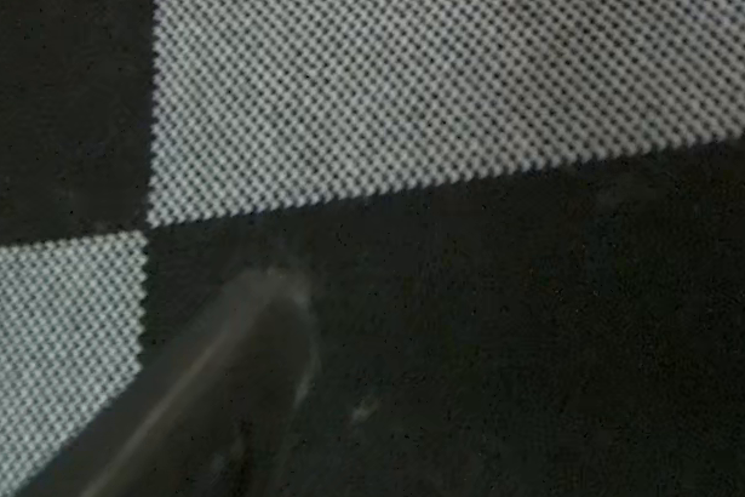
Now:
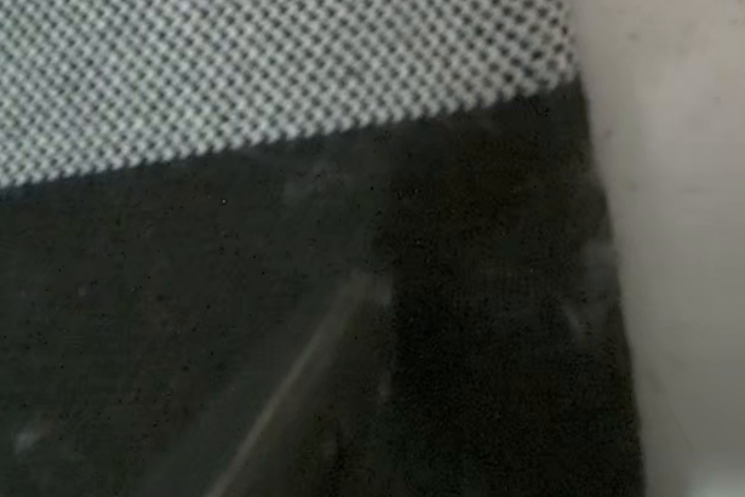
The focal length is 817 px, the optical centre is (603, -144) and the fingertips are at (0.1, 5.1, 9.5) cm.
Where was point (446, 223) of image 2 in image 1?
[731, 226]
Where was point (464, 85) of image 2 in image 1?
out of view
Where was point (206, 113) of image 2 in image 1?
[531, 137]
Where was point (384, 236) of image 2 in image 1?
[680, 237]
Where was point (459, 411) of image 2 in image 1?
[743, 383]
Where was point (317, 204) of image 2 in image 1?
[624, 210]
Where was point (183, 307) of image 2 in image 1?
[505, 297]
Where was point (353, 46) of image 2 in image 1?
[652, 86]
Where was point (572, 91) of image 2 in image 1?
out of view
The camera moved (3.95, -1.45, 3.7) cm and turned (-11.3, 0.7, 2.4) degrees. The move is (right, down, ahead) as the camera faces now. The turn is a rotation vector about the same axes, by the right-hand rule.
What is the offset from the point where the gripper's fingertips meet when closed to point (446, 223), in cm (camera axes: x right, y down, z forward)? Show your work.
In image 1: (731, 226)
Lens distortion: small
Corrected for the turn = (731, 226) rotated by (11.3, -0.7, -2.4) degrees = (724, 40)
Shift in x = 724 - 446 = 278 px
Pixels from centre = 724 - 603 = 121 px
Depth = (focal length · move right - pixels from centre · move ahead) / shift = (817 · 3.95 - 121 · 3.7) / 278 = (3227.15 - 447.7) / 278 = 2779.45 / 278 = 10.0 cm
Right of the camera ≈ -1.9 cm
Down from the camera ≈ 4.2 cm
Offset = (right, down, depth) - fingertips = (-1.9, 4.2, 10.0) - (0.1, 5.1, 9.5) = (-2.0, -0.9, 0.5) cm
Would closing now pinch that exact spot? maybe
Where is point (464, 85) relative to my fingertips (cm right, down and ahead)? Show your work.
In image 1: out of view, so can't triangulate
Depth by eye ≈ 10.0 cm
Right of the camera ≈ -1.7 cm
Down from the camera ≈ 2.6 cm
Offset = (right, down, depth) - fingertips = (-1.7, 2.6, 10.0) - (0.1, 5.1, 9.5) = (-1.8, -2.5, 0.5) cm
Would closing now pinch that exact spot? no
